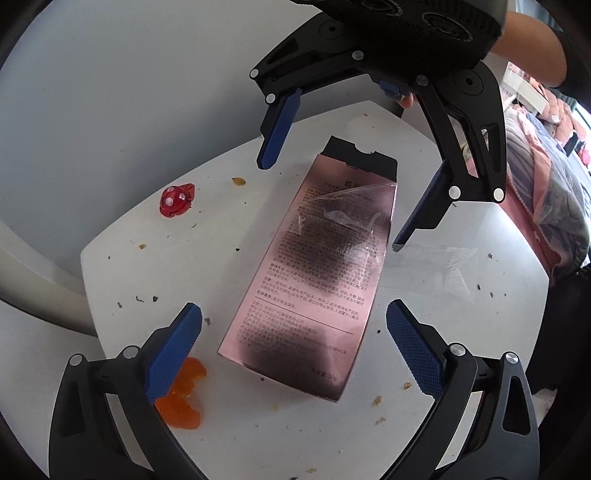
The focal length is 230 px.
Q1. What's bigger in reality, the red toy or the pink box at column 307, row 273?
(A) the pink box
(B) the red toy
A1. A

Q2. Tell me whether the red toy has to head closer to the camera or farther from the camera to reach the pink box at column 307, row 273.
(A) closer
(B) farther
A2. A

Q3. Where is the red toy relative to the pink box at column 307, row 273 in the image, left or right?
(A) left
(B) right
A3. A

